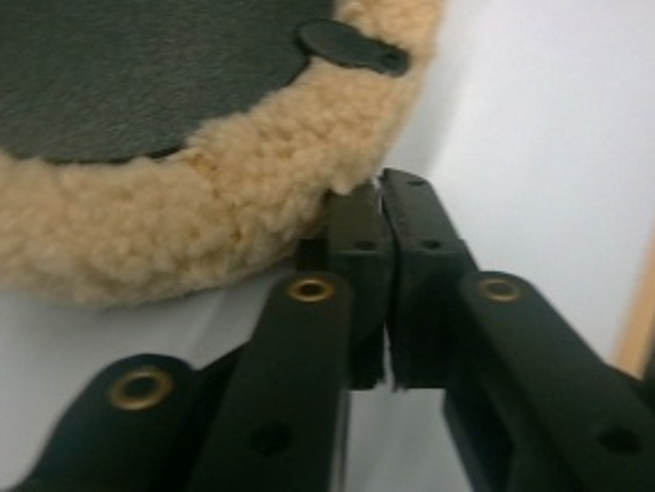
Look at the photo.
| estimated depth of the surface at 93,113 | 0.097 m. |
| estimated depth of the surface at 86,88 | 0.098 m. |
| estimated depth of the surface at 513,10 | 0.135 m. |
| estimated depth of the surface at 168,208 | 0.091 m. |
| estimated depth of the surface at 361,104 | 0.101 m. |
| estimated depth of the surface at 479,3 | 0.134 m. |
